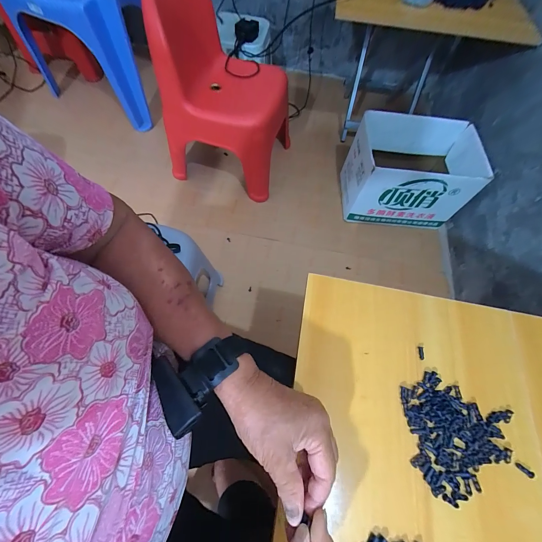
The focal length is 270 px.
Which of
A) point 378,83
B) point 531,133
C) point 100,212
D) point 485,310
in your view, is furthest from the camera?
point 378,83

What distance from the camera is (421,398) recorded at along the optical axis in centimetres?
33.6

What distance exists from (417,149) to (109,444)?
1.29 meters

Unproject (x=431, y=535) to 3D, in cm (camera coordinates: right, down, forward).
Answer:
(16.5, 27.3, 27.8)

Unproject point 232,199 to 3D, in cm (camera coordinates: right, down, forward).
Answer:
(-15.2, -28.3, 106.6)

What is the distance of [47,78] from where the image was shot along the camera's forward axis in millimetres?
1102

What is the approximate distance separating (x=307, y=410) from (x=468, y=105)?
1.50 meters

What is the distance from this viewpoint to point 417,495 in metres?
0.29

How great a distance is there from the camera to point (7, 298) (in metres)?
0.15

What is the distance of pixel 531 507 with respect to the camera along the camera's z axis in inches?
11.49

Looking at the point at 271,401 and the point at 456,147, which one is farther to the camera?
the point at 456,147

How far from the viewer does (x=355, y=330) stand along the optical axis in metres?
0.37

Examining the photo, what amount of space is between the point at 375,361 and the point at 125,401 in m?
0.29

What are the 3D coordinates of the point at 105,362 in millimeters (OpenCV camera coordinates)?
(-114, 63, 185)

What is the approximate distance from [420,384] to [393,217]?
839 mm

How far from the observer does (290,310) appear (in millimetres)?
908

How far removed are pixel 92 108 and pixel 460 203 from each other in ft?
5.33

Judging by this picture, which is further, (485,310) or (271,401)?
(485,310)

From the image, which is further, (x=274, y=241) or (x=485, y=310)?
(x=274, y=241)

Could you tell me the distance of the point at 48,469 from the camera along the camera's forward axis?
157 mm

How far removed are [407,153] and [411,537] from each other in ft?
3.90

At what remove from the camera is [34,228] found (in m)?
0.19

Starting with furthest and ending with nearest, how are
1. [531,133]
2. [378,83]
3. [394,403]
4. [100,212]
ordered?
1. [378,83]
2. [531,133]
3. [394,403]
4. [100,212]
